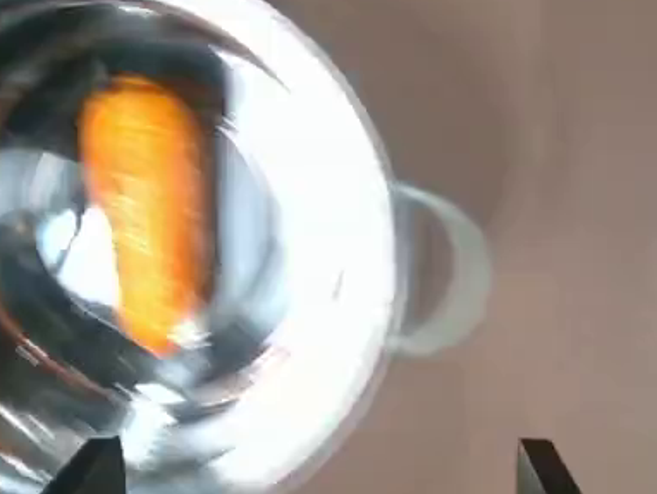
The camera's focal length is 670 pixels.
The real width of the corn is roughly 5.0 cm.
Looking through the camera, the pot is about 34.6 cm away.
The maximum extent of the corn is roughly 14.5 cm.
